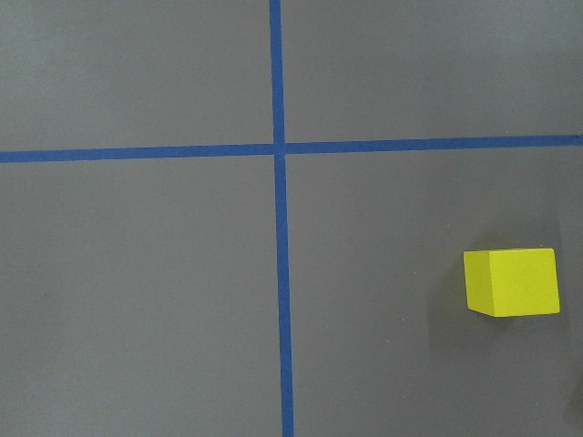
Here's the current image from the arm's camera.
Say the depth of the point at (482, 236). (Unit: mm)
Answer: It's roughly 372mm from the lens.
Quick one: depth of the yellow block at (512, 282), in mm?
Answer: About 321mm.
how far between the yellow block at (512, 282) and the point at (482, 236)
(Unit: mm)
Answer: I get 61mm.
